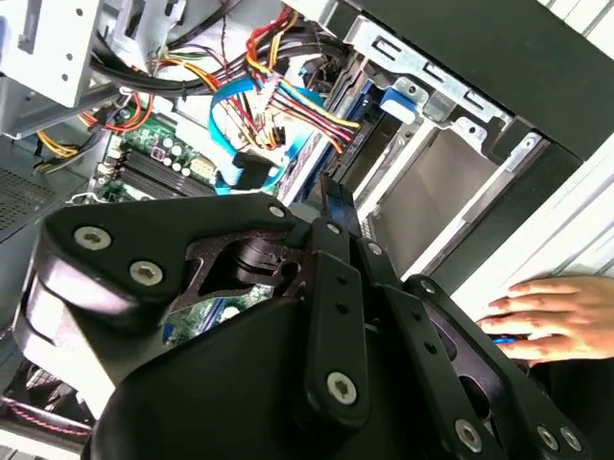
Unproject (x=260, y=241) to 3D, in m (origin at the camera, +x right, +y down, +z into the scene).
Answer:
(-0.013, 0.004, 0.109)

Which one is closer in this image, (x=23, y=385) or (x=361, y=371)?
(x=361, y=371)

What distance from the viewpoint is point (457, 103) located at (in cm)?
18.2

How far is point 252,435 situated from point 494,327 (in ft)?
1.403

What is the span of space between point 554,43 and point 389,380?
0.490 feet

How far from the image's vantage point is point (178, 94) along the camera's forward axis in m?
0.271

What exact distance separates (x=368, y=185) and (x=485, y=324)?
1.003ft

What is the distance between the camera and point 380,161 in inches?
7.80

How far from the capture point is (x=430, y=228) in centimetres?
25.7

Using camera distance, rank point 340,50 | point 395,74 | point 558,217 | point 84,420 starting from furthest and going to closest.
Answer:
point 558,217 > point 84,420 > point 340,50 > point 395,74

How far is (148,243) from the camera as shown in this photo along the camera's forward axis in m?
0.077

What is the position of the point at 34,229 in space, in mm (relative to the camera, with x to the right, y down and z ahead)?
(-222, 1, 306)

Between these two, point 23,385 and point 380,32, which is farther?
point 23,385

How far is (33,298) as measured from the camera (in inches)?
2.77

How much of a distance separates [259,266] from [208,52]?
23.6 centimetres

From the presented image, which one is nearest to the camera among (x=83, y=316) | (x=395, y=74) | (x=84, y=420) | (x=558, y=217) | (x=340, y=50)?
(x=83, y=316)

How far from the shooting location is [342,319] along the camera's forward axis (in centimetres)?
8.0

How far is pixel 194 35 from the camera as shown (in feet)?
0.992

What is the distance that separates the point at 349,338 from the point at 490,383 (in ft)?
0.150

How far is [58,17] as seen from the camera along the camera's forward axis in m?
0.160

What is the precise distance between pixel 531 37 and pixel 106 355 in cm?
17.8

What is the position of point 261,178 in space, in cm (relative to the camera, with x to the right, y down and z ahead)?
(-1.8, -2.0, 15.4)

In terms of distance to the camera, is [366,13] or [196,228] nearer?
[196,228]
